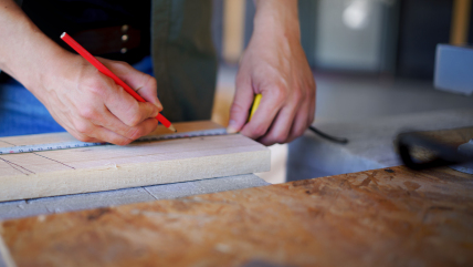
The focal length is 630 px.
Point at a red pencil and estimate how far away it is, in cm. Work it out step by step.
Pixel: (111, 75)
Edge pixels: (62, 33), (175, 130)
Apparent span = √((175 - 62)² + (130 - 33)²) = 149 px
Physical span ≈ 16.1 cm
Depth = focal length · physical span / apparent span = 630 · 16.1 / 149 = 68.1 cm
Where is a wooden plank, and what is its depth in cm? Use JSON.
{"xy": [76, 168], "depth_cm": 62.5}
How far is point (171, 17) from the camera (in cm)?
89.2
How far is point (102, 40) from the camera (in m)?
0.84
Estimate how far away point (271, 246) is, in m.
0.49
